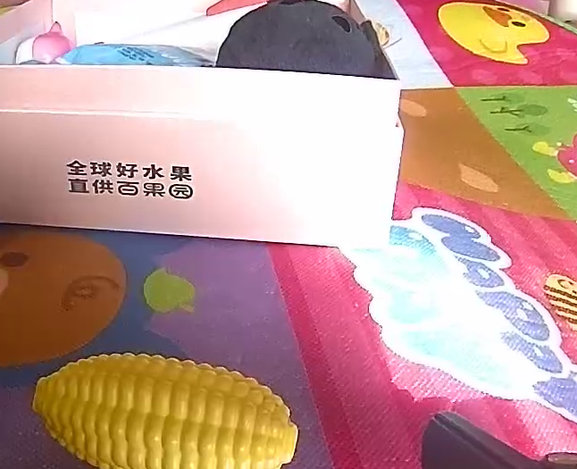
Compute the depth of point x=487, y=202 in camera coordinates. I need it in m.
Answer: 0.356 meters
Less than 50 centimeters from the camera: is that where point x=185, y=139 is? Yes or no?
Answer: yes
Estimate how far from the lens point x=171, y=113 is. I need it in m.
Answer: 0.234 meters
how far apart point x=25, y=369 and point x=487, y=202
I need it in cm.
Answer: 26.0 centimeters
